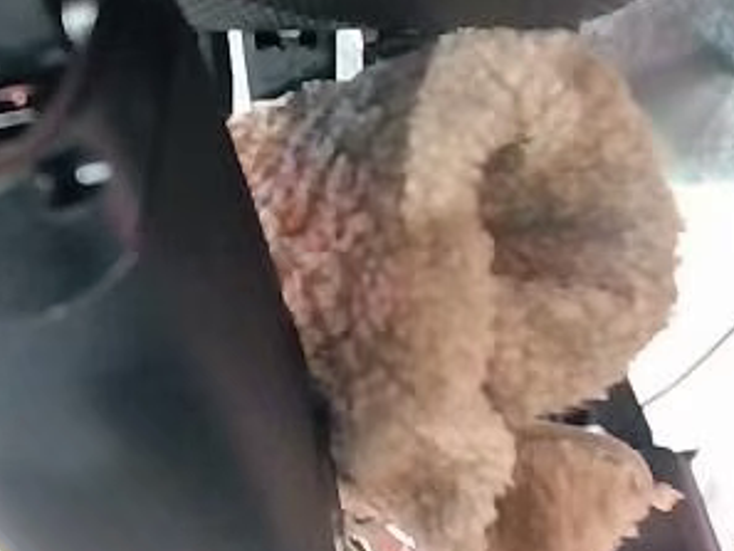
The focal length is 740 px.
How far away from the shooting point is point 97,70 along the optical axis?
5.3cm

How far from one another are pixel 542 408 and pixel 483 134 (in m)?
0.033

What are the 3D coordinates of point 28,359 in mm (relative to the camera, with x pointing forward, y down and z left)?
(60, 7, 28)

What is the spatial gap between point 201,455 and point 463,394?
0.029 m

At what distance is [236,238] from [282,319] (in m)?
0.012

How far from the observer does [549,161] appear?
0.081m

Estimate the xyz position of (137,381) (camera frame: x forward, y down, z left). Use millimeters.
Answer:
(64, 9, 20)

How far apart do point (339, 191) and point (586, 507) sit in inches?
1.91

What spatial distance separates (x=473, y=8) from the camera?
7.3 centimetres

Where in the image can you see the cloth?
[460, 238]

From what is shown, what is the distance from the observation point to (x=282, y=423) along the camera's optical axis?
8.0 centimetres

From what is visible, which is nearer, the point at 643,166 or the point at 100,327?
the point at 100,327

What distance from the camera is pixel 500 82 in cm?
7.7

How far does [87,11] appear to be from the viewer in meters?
0.055

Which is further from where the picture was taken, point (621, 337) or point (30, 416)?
point (621, 337)

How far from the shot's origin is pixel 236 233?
0.232 ft

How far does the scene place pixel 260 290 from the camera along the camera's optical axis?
7.4 cm
